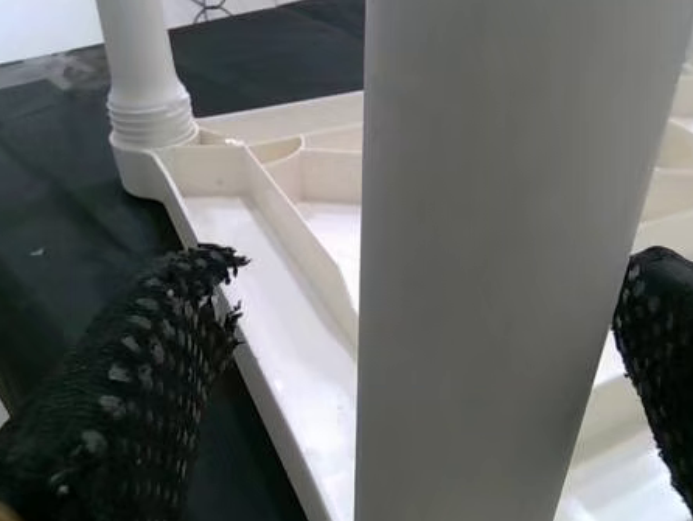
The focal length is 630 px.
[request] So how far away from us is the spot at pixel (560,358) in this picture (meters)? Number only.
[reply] 0.079
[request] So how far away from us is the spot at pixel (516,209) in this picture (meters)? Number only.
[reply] 0.068
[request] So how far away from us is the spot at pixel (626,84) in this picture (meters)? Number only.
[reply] 0.062
